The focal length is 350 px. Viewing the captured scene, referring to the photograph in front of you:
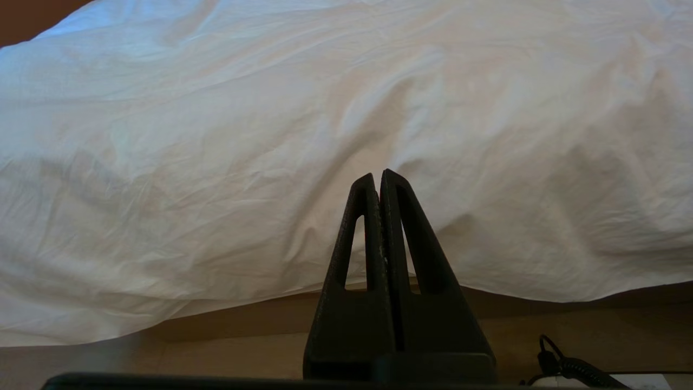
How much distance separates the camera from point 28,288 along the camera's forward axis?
419 millimetres

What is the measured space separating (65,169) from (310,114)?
275mm

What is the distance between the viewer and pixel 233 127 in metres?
0.38

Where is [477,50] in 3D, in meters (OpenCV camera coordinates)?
(0.154, -0.176, 0.421)

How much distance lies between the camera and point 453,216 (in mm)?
373

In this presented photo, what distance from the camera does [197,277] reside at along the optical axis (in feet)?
1.34

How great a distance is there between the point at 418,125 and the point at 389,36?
17.8cm

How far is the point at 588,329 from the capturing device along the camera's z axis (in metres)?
0.78

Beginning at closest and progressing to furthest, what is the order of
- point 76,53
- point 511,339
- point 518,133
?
point 518,133
point 76,53
point 511,339

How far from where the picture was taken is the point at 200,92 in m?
0.42

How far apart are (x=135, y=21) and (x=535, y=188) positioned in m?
0.73

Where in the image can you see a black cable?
[563, 366]

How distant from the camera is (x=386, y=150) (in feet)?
1.25

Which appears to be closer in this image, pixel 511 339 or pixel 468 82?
pixel 468 82

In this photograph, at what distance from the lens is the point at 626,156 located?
0.37 meters

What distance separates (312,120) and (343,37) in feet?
0.59

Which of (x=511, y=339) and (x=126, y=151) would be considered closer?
(x=126, y=151)

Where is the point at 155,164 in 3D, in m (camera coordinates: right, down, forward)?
(-0.206, -0.036, 0.378)
